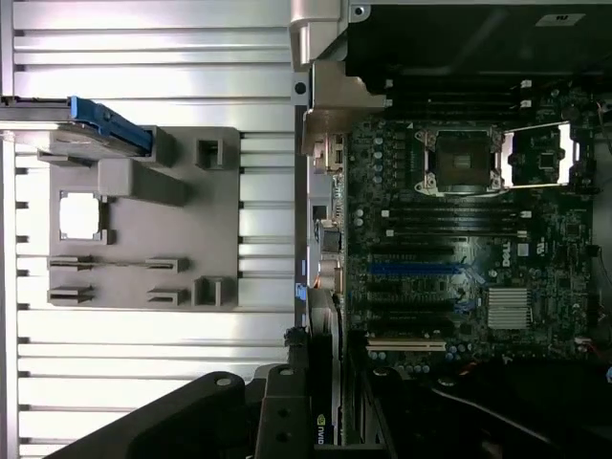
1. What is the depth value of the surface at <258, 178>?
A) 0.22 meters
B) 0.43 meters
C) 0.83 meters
B) 0.43 meters
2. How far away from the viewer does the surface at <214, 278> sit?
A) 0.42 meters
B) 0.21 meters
A) 0.42 meters
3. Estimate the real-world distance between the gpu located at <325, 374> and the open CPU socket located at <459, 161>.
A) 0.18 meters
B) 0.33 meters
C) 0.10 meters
B) 0.33 meters
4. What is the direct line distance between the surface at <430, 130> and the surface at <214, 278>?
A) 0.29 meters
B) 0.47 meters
A) 0.29 meters
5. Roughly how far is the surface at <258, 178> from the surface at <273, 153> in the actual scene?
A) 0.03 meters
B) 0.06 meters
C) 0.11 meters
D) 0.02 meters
A) 0.03 meters
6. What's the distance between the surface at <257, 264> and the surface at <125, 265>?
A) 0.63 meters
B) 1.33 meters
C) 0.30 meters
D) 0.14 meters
D) 0.14 meters
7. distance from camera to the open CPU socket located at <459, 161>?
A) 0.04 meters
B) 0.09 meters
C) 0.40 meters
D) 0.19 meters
C) 0.40 meters
